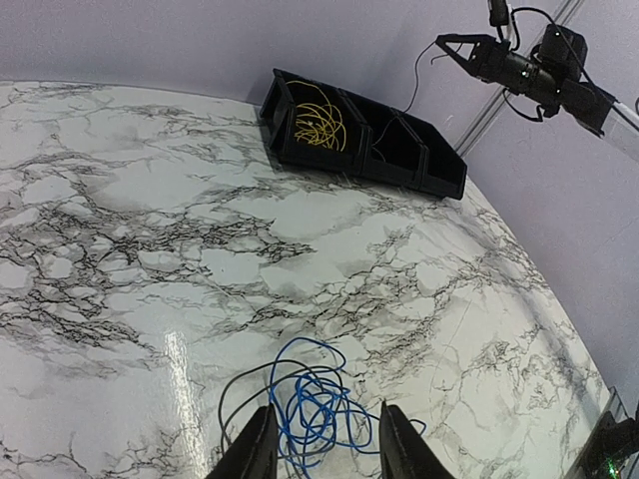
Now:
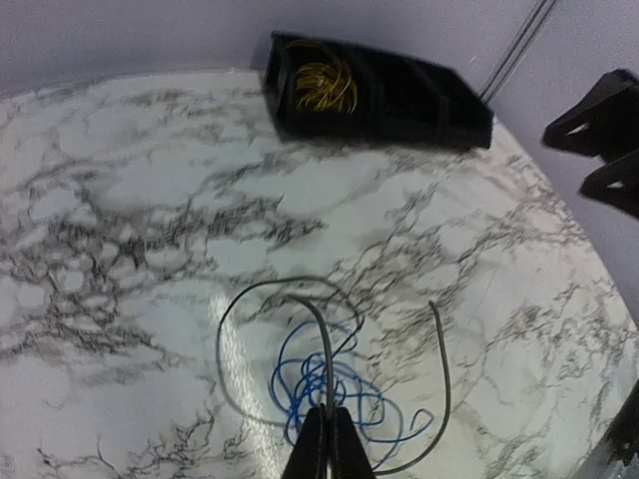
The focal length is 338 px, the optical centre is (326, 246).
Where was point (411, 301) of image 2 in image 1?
[393, 327]
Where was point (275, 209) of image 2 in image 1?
[267, 229]
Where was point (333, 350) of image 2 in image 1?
[322, 366]
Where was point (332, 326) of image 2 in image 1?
[321, 343]
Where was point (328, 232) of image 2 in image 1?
[316, 256]
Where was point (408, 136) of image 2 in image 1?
[390, 180]
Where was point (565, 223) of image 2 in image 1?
[529, 271]
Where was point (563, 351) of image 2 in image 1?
[531, 384]
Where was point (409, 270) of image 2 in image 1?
[390, 299]
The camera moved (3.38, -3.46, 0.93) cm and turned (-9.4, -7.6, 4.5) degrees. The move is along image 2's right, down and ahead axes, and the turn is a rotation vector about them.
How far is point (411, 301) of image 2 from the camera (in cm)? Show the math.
In image 1: (393, 327)
Lens distortion: small
Without the rotation = (393, 327) rotated by (9.4, 7.6, -4.5) degrees = (443, 265)
Disparity in y = 265 - 301 = -36 px
Pixels from centre = 265 - 246 = 19 px
Depth = (focal length · move down - pixels from centre · move ahead) / disparity = (338 · (-3.46) - 19 · 0.93) / (-36) = (-1169.48 - 17.67) / (-36) = -1187.15 / (-36) = 33.0 cm
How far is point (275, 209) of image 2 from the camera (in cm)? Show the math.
In image 1: (267, 229)
Lens distortion: small
Without the rotation = (267, 229) rotated by (9.4, 7.6, -4.5) degrees = (308, 176)
Disparity in x = 308 - 275 = 33 px
Pixels from centre = 308 - 326 = -18 px
Depth = (focal length · move right - pixels from centre · move ahead) / disparity = (338 · 3.38 - (-18) · 0.93) / 33 = (1142.44 - (-16.74)) / 33 = 1159.18 / 33 = 35.1 cm
